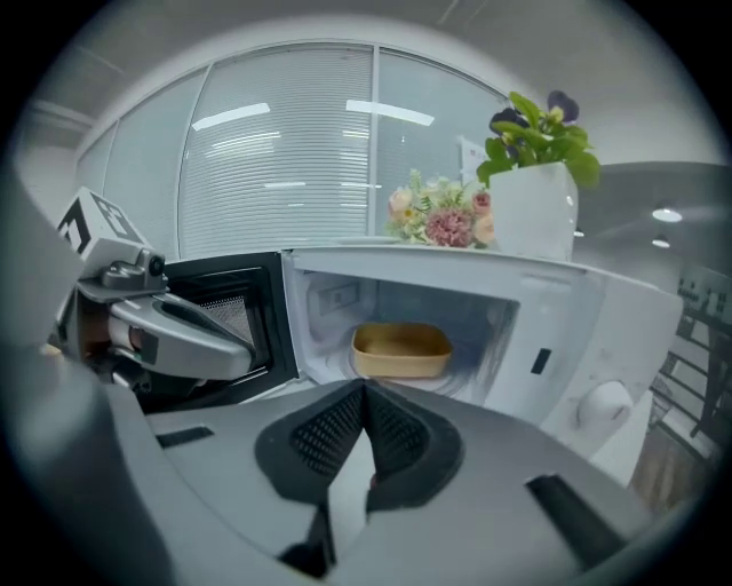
is there a tan food container here -> yes
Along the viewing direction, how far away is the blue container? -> I can't find the blue container in this picture.
